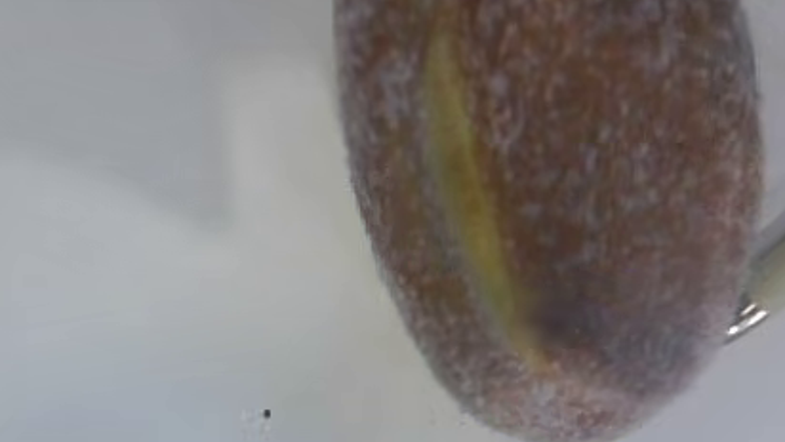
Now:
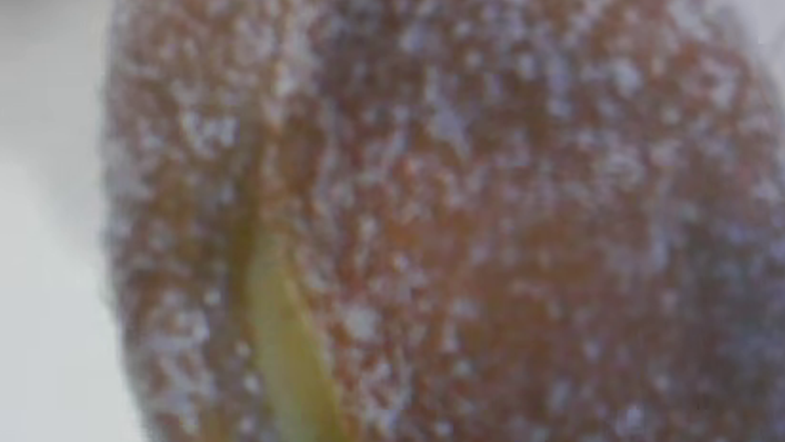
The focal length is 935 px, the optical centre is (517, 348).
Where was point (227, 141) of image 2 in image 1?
moved
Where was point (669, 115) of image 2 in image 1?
moved
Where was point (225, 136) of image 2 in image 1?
moved
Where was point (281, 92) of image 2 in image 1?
moved
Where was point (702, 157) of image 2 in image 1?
moved
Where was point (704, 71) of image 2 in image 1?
moved
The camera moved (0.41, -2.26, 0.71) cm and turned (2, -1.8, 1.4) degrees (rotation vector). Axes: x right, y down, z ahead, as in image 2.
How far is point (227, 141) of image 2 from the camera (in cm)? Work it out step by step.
Match in image 1: it moved, so can't triangulate
Depth by eye: about 7.1 cm
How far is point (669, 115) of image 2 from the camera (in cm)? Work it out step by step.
Match in image 1: it moved, so can't triangulate
Depth by eye: about 7.0 cm
